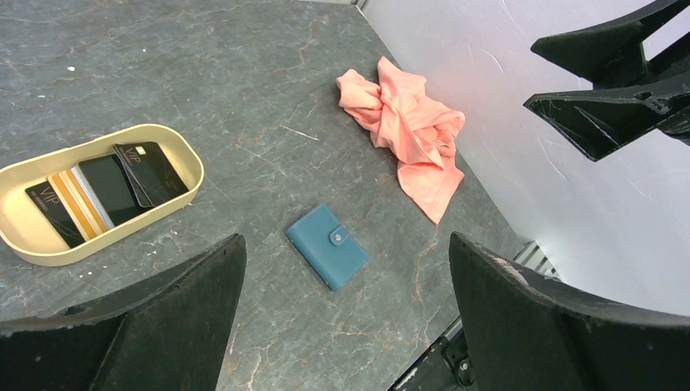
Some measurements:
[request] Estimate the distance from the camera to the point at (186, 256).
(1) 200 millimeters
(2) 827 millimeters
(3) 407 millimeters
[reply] (3) 407 millimeters
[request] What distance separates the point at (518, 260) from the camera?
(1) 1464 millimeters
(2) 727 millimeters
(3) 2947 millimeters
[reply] (2) 727 millimeters
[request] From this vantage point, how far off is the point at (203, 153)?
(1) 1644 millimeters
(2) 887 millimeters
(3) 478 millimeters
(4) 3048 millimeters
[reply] (3) 478 millimeters
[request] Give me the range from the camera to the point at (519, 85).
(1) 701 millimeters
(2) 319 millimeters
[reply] (1) 701 millimeters
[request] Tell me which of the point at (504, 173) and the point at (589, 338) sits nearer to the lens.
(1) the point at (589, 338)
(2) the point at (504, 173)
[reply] (1) the point at (589, 338)
